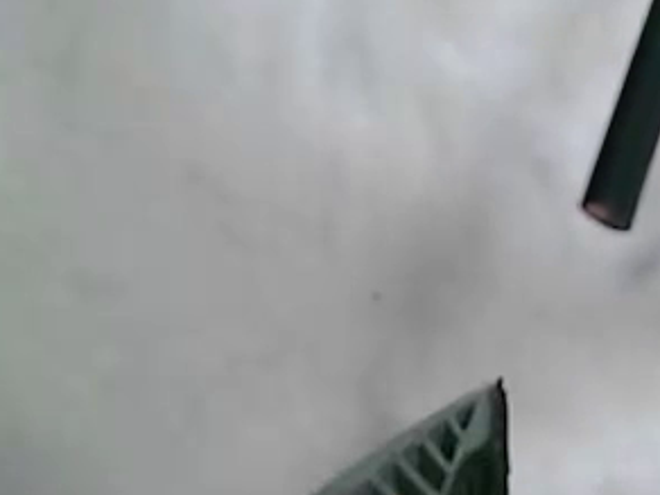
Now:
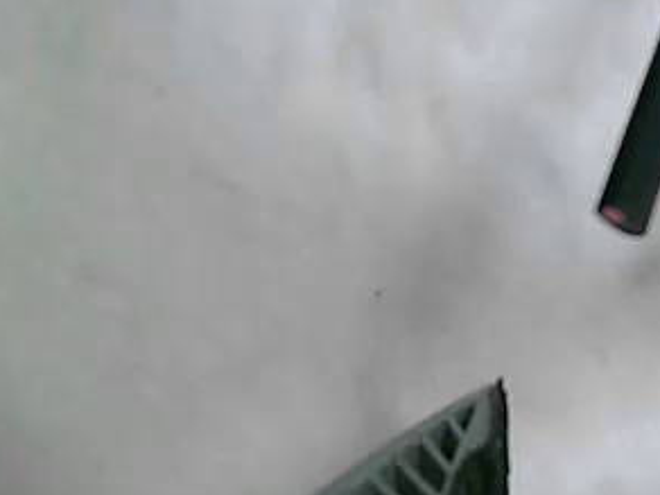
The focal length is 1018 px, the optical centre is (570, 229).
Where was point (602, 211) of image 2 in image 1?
[587, 206]
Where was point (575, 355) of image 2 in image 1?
[573, 353]
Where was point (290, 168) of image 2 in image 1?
[283, 173]
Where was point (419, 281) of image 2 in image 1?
[415, 283]
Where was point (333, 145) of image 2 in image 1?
[325, 149]
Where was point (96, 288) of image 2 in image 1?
[93, 298]
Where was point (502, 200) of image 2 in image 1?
[496, 199]
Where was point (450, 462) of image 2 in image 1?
on the gripper
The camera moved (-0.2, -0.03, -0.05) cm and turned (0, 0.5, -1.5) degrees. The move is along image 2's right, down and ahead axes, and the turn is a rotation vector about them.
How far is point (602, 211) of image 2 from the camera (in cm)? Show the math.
In image 1: (587, 206)
Lens distortion: small
Corrected for the turn = (587, 206) rotated by (0, -0.5, 1.5) degrees = (579, 206)
Parallax in x = 579 - 602 = -23 px
Pixels from centre = 579 - 570 = 9 px
Depth = (focal length × move right - pixels from centre × move ahead) / parallax = (1018 × (-0.2) - 9 × (-0.05)) / (-23) = (-203.6 - (-0.45)) / (-23) = -203.15 / (-23) = 8.8 cm
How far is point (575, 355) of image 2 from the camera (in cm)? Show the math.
In image 1: (573, 353)
Lens distortion: small
Corrected for the turn = (573, 353) rotated by (0, -0.5, 1.5) degrees = (561, 353)
Parallax in x = 561 - 575 = -14 px
Pixels from centre = 561 - 570 = -9 px
Depth = (focal length × move right - pixels from centre × move ahead) / parallax = (1018 × (-0.2) - (-9) × (-0.05)) / (-14) = (-203.6 - 0.45) / (-14) = -204.05 / (-14) = 14.6 cm
